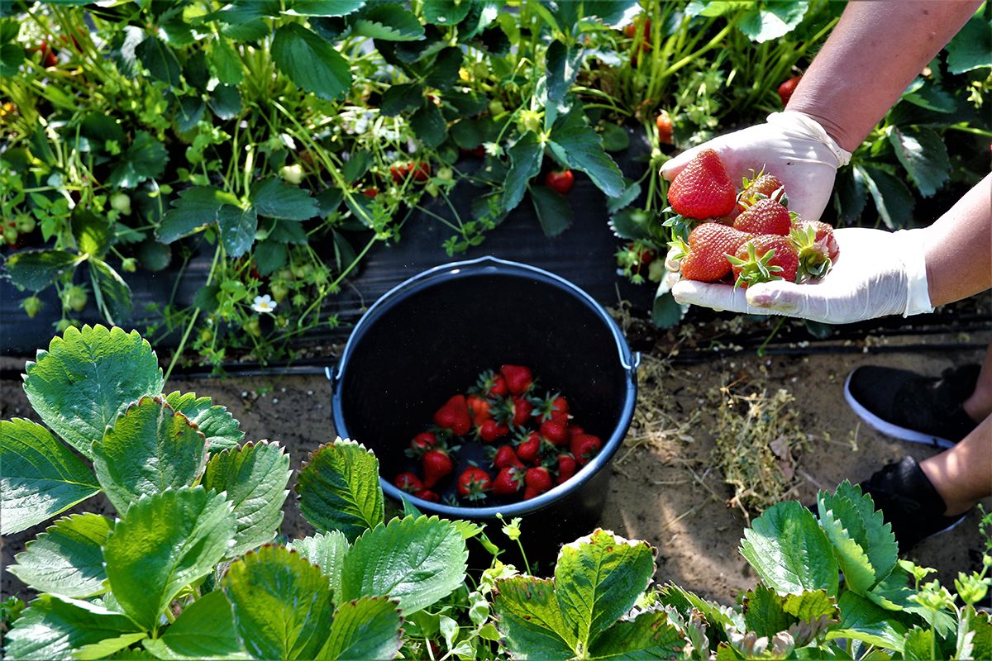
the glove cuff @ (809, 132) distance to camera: 3.8 ft
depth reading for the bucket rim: 3.8 ft
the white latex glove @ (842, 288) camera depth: 3.4 ft
